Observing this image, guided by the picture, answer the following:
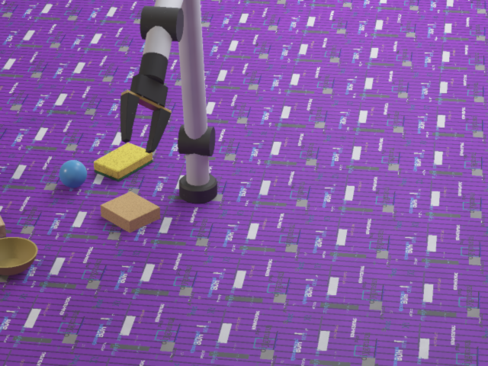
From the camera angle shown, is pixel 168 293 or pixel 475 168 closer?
pixel 168 293

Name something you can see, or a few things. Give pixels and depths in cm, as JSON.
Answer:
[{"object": "box", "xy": [130, 212], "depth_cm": 291.7}]

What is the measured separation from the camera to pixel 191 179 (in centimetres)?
298.8

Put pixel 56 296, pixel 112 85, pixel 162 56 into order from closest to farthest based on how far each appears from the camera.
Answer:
1. pixel 162 56
2. pixel 56 296
3. pixel 112 85

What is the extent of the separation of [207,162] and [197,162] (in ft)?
0.073

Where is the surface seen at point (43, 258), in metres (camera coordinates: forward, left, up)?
(2.825, 0.381, -0.142)

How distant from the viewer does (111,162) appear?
309.7cm

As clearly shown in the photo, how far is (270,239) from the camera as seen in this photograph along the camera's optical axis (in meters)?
2.874

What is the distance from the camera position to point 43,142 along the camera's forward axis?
3.234m

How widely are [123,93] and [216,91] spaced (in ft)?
3.147

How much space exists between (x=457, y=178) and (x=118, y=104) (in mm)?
810

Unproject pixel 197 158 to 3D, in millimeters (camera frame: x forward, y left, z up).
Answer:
(2960, 92, 49)

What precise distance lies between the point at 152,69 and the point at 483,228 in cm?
77.8

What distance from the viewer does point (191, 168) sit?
2974 millimetres

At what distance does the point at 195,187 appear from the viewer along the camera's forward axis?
2.986 meters

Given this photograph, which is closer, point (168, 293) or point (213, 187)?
point (168, 293)

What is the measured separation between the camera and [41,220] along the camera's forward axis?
2.946 m

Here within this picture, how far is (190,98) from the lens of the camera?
2.882 meters
